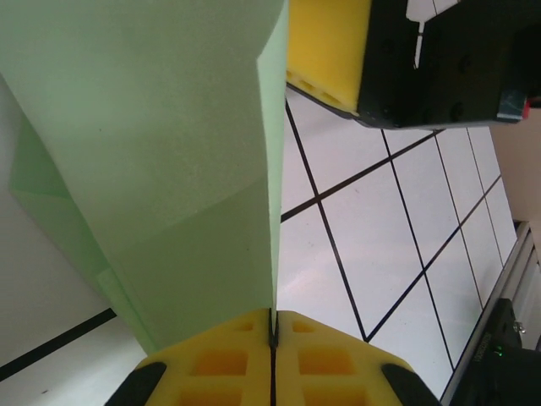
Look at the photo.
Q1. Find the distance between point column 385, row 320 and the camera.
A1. Around 23.6cm.

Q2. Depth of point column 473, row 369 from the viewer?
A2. About 31.2cm.

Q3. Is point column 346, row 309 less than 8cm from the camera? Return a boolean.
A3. False

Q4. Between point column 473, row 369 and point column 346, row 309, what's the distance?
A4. Estimated: 20.0cm.

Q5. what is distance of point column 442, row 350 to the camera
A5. Point column 442, row 350 sits about 28.7cm away.

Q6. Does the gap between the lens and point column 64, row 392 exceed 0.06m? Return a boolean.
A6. True

